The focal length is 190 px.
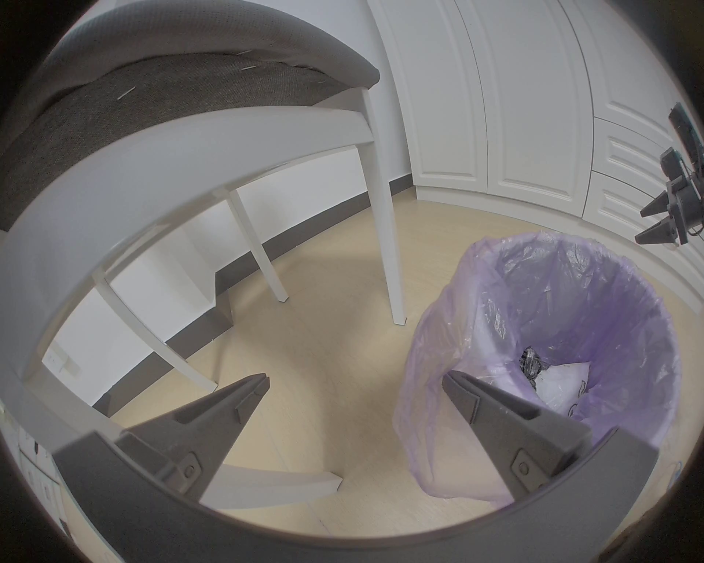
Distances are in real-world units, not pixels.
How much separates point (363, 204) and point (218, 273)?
2.702ft

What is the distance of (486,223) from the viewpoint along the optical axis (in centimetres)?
64.7

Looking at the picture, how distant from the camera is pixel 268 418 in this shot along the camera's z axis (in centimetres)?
30.4

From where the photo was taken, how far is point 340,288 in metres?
0.56

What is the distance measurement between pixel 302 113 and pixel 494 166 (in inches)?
32.71

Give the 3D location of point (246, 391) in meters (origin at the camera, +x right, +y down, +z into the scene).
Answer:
(-0.046, 0.048, 0.070)

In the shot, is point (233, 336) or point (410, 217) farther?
point (410, 217)

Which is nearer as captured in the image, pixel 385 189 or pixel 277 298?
pixel 385 189

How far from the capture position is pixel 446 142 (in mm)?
657

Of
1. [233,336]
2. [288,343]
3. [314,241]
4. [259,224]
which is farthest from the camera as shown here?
[314,241]

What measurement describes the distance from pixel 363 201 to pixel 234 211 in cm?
78.3

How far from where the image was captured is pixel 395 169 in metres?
1.09

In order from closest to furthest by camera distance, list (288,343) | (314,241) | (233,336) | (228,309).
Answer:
(288,343) → (233,336) → (228,309) → (314,241)

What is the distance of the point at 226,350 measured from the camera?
467mm

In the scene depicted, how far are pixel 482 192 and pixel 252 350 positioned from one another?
1027 millimetres

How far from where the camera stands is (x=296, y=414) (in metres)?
0.30

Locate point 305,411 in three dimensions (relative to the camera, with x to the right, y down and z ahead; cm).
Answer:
(-8.4, 24.0, 30.6)

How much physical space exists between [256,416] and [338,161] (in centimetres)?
103.3

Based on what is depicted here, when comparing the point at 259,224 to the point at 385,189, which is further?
the point at 259,224

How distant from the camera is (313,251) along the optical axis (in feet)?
2.62

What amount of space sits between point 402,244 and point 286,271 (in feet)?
1.47

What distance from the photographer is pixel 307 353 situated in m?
0.41

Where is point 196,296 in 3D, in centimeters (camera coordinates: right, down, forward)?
(-44.3, 4.3, 45.2)
